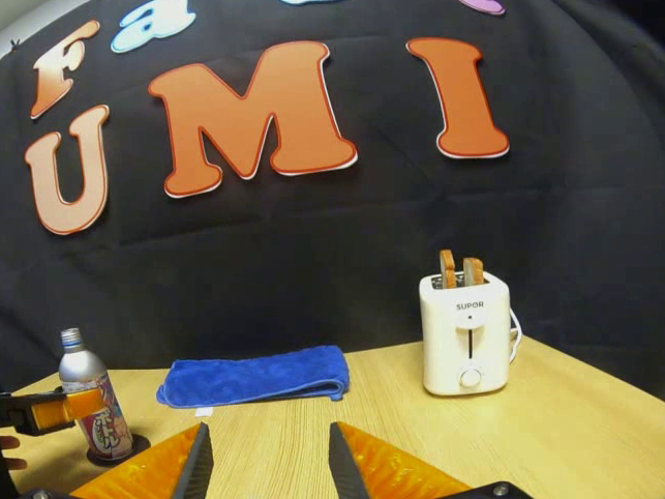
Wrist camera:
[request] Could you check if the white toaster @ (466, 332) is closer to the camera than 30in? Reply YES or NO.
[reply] YES
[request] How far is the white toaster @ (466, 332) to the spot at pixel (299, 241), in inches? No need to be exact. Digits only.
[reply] 13
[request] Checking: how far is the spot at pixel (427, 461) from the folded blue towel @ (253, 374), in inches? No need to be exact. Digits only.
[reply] 14
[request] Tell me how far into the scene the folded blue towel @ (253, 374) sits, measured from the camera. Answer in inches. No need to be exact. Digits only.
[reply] 21
